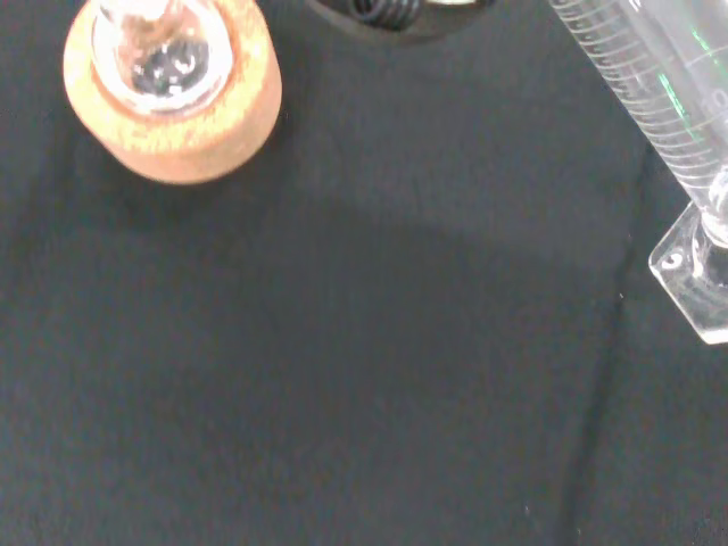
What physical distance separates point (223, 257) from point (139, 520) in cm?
10.2

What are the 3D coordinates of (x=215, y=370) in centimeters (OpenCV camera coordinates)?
(-5.8, 3.7, 26.8)

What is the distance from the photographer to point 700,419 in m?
0.258

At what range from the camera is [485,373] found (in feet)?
0.869

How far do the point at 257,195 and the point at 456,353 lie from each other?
0.103 metres

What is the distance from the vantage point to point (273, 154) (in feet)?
0.944

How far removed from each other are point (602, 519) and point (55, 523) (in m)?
0.198

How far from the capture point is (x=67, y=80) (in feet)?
0.841

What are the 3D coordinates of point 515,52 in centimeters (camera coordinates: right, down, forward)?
(6.3, -9.4, 29.5)

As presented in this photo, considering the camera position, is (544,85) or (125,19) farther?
(544,85)

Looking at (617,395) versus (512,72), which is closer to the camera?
(617,395)

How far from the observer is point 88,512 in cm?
25.6

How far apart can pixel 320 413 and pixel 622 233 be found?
13.8 centimetres

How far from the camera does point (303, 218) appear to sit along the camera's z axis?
281mm

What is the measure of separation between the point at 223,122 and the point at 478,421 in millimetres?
146

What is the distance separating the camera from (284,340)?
270 mm

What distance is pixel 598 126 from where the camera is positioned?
11.29 inches

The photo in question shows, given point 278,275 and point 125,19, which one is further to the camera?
point 278,275

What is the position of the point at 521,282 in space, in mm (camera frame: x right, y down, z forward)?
(60, 3, 273)

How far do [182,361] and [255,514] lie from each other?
0.209 feet

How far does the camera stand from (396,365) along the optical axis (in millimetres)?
266
